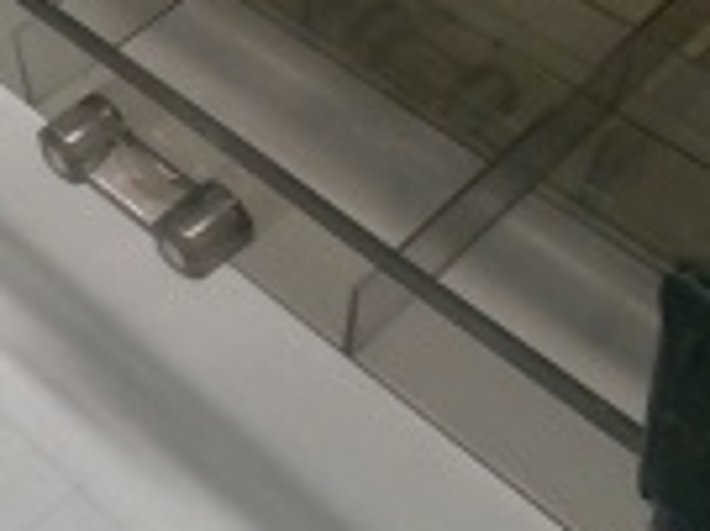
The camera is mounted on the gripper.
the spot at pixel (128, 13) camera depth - 25.5cm.
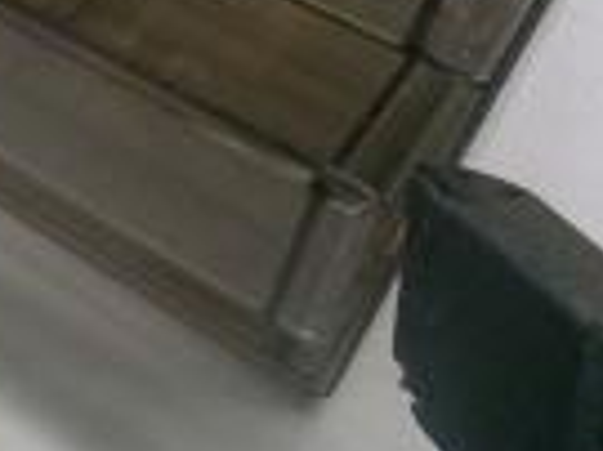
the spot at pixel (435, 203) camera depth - 9.5cm.
